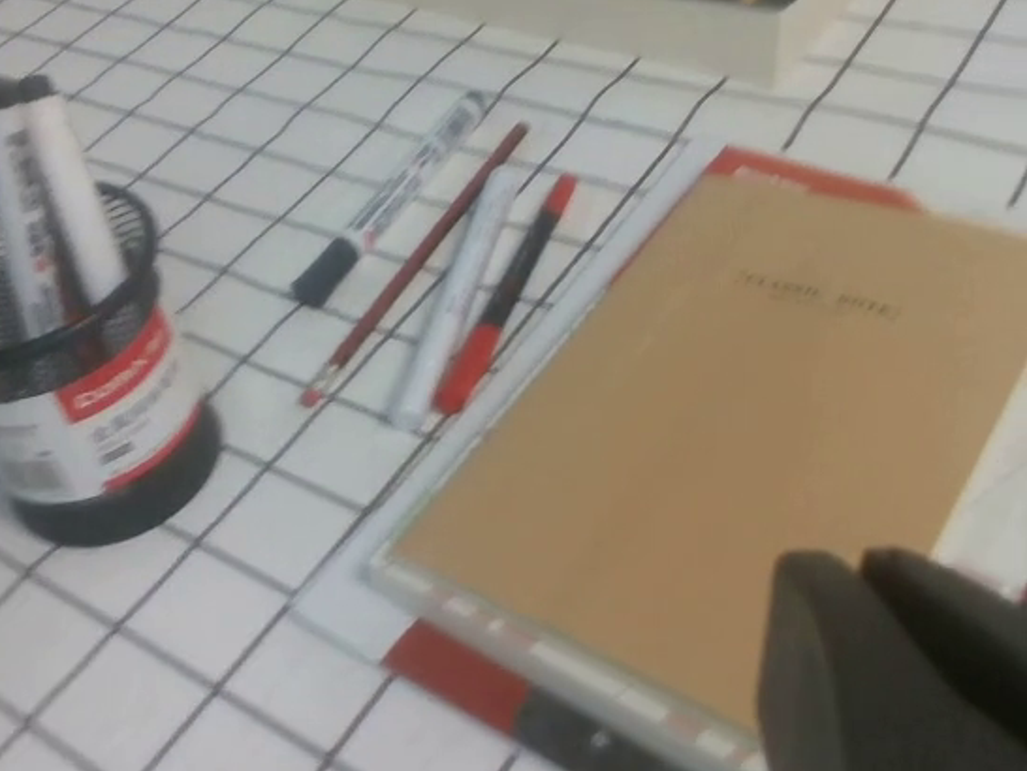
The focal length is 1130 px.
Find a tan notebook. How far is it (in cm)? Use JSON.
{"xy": [792, 375], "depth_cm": 38.1}
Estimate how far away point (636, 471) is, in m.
0.366
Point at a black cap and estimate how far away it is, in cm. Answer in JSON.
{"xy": [324, 275], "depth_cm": 49.3}
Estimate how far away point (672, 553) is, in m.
0.343
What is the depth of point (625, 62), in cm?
57.4
